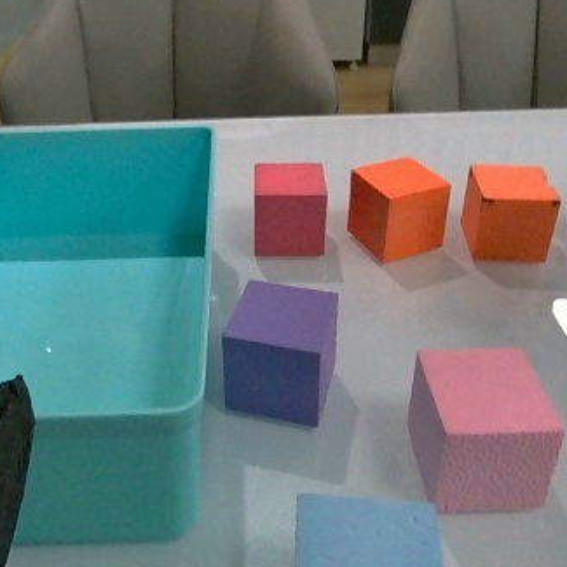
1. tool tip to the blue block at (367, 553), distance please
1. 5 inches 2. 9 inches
2
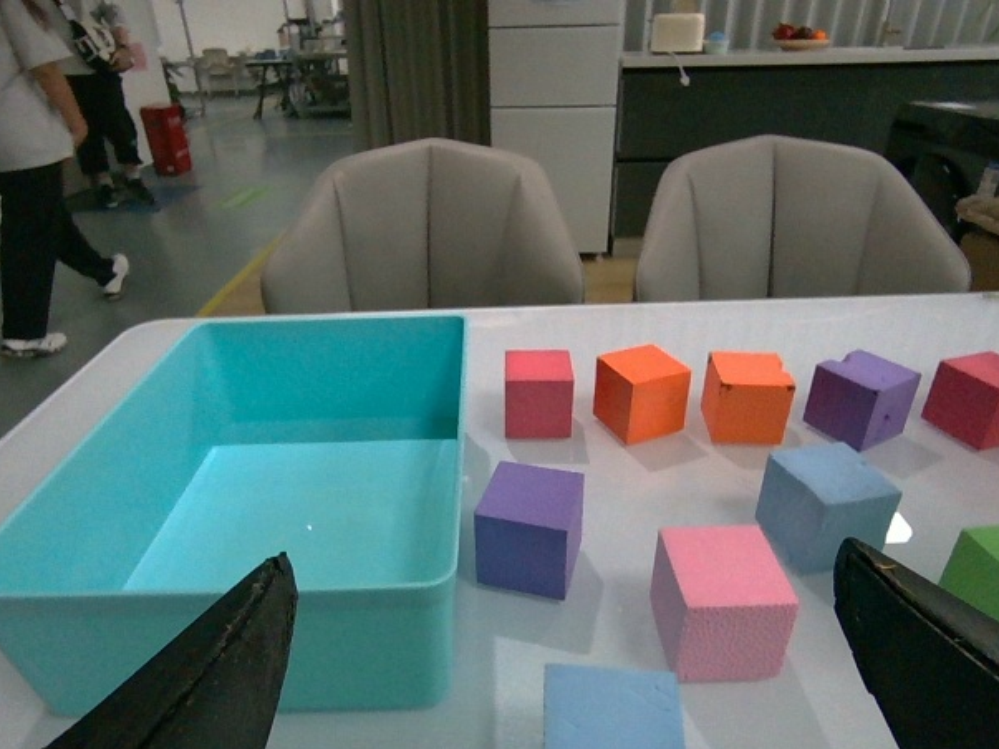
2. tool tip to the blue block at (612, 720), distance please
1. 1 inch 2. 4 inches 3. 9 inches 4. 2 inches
3
